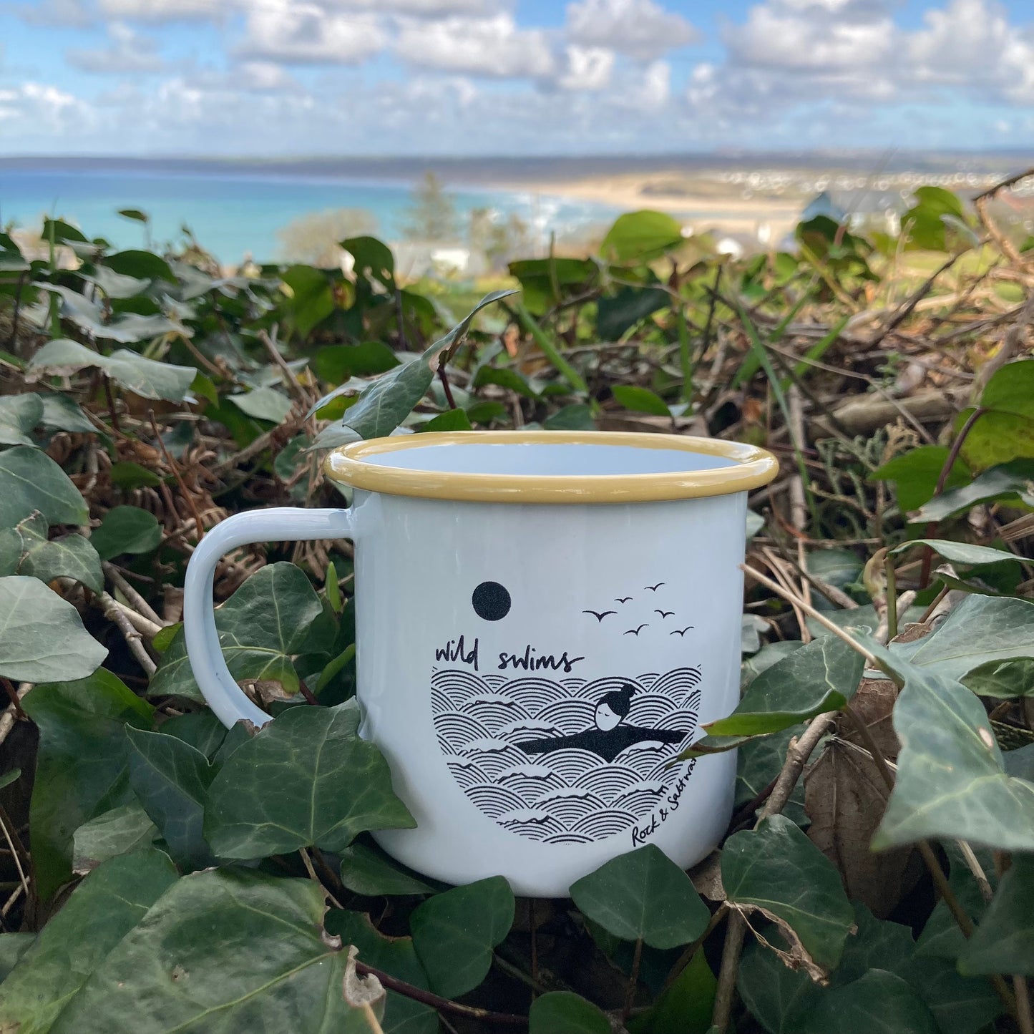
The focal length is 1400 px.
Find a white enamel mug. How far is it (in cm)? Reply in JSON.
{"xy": [532, 638], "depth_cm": 27.1}
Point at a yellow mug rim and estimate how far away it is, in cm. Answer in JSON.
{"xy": [550, 487], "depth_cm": 26.4}
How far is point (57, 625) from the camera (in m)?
0.298
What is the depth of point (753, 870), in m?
0.276
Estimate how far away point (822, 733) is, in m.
0.301
